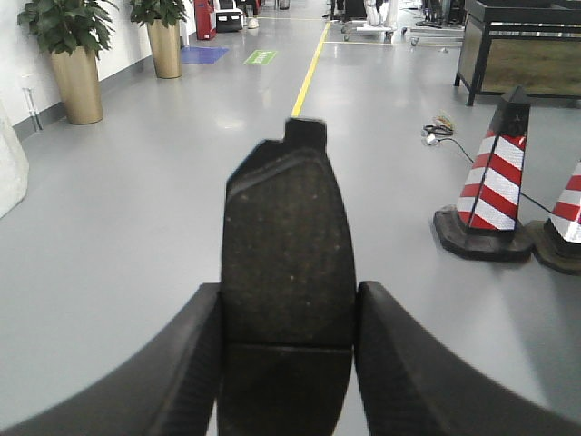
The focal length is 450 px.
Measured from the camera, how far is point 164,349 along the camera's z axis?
8.3 cm

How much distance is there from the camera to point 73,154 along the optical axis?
2.76m

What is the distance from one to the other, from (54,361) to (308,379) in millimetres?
1524

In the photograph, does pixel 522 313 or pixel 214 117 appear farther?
pixel 214 117

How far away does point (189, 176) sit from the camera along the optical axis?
2.50m

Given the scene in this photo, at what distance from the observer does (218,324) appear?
10.7cm

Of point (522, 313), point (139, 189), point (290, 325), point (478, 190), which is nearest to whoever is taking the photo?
point (290, 325)

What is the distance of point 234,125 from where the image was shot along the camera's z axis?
126.38 inches

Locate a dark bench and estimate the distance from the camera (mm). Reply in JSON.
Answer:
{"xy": [517, 46], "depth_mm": 3363}

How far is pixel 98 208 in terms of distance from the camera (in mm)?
2194

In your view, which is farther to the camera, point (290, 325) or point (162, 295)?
point (162, 295)

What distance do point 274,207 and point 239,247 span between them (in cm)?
2.7

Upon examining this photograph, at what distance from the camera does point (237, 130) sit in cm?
312.0

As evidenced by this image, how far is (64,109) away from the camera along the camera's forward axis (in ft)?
10.84

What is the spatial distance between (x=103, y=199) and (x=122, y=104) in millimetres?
1614

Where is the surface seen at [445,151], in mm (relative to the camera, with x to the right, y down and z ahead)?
(981, -333, 2829)

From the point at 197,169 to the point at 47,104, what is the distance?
4.465ft

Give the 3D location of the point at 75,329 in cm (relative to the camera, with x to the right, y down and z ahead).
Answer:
(-71.1, 41.7, 150.8)
